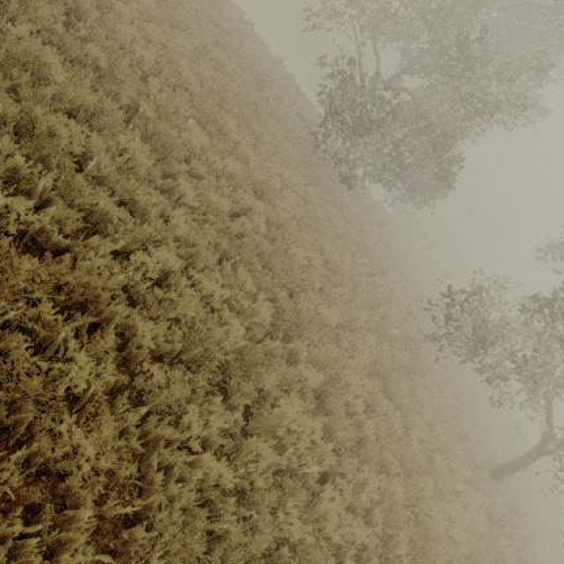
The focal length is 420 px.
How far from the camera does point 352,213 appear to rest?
56.9ft

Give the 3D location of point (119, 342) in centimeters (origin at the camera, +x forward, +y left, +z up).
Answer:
(463, 175, -65)

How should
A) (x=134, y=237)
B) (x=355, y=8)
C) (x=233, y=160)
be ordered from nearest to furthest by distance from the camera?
(x=134, y=237) → (x=233, y=160) → (x=355, y=8)

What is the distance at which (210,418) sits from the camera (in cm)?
510

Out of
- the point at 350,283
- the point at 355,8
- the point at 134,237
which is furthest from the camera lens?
the point at 355,8

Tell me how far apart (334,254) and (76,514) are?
9702 mm

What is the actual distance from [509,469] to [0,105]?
16689 millimetres

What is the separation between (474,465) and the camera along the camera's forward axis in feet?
43.1

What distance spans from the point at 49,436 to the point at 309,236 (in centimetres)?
862

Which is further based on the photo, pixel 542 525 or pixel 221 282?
pixel 542 525

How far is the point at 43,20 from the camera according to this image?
650 centimetres

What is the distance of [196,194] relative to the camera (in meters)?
7.60

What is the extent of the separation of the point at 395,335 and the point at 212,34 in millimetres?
12217

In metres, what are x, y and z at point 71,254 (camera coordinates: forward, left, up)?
(4.98, 2.43, 0.32)

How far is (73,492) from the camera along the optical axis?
142 inches

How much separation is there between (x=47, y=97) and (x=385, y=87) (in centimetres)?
1428

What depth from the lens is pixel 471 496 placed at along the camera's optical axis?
11183mm

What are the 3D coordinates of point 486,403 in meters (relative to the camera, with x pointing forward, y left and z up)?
(22.20, -11.08, -6.56)

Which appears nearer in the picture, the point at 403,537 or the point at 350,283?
the point at 403,537

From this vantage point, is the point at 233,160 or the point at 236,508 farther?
the point at 233,160

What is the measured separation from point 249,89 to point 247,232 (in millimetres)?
8636

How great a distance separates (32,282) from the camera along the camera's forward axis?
3979 mm

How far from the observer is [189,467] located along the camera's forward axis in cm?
436
